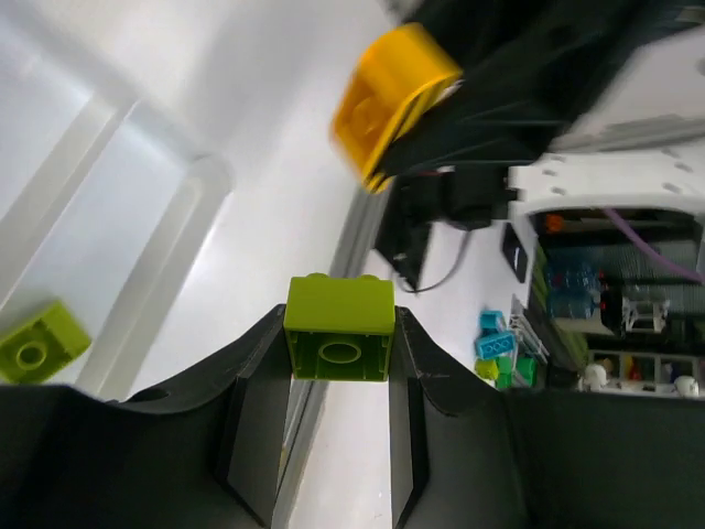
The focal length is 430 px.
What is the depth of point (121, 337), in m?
0.29
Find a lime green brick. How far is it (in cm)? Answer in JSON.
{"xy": [338, 320], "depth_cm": 12.5}
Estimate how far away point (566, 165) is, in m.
0.45
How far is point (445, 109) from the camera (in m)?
0.17
